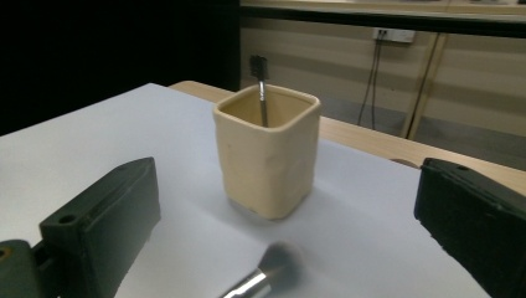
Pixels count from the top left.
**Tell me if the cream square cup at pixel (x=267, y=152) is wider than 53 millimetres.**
yes

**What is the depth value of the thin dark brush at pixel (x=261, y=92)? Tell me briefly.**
283 millimetres.

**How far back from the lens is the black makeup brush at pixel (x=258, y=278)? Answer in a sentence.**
The depth is 202 millimetres.

